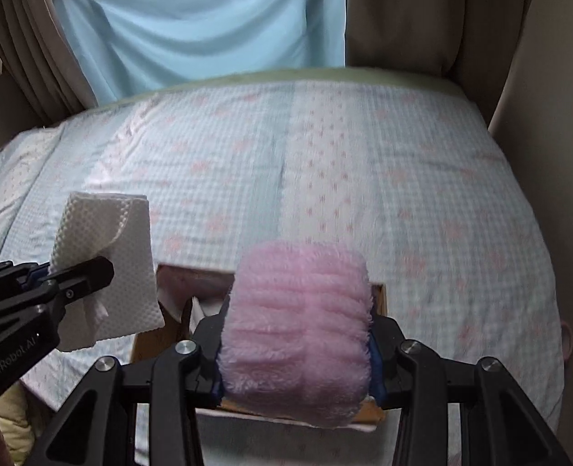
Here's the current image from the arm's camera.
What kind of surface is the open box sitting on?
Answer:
A patterned, quilted fabric cover
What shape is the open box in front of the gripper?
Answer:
The box looks rectangular.
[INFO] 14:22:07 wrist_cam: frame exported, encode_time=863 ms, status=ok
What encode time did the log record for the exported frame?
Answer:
The log recorded an encode time of 863 ms.
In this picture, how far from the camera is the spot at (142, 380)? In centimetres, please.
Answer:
6.6 centimetres.
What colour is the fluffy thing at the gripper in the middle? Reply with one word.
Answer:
Pink
